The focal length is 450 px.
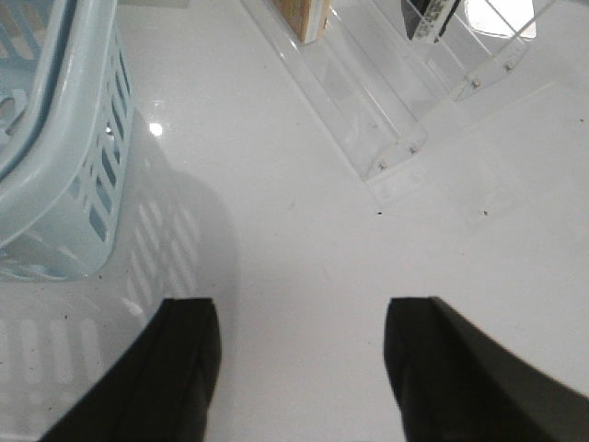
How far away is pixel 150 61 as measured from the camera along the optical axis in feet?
1.313

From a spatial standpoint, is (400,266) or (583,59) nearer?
(400,266)

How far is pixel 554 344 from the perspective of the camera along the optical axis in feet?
1.106

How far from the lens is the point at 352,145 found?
1.270ft

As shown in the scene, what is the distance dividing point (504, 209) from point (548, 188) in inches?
1.87

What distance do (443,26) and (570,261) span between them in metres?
0.210

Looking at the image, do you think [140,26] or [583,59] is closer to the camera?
[140,26]

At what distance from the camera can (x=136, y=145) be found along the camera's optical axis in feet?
1.209

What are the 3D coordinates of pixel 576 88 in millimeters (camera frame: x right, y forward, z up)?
(270, 433, 115)

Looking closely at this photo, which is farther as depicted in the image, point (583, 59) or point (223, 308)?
point (583, 59)

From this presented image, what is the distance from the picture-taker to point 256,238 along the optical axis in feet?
1.141

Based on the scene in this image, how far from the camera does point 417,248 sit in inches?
14.02

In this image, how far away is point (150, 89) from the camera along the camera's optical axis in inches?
15.32

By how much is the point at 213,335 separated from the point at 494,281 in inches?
11.84

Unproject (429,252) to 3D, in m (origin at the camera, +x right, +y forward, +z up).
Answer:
(0.108, 0.355, -0.033)

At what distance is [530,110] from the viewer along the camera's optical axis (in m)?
0.418

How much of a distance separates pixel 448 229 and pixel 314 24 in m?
0.209

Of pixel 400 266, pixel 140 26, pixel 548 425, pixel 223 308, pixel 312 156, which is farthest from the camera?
pixel 140 26

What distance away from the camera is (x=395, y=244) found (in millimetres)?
356

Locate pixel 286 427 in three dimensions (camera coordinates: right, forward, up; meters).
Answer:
(-0.003, 0.300, -0.143)

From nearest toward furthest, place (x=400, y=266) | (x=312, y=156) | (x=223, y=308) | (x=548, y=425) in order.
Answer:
(x=548, y=425) < (x=223, y=308) < (x=400, y=266) < (x=312, y=156)

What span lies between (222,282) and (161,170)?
10.4 cm

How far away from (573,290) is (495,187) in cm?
9.9
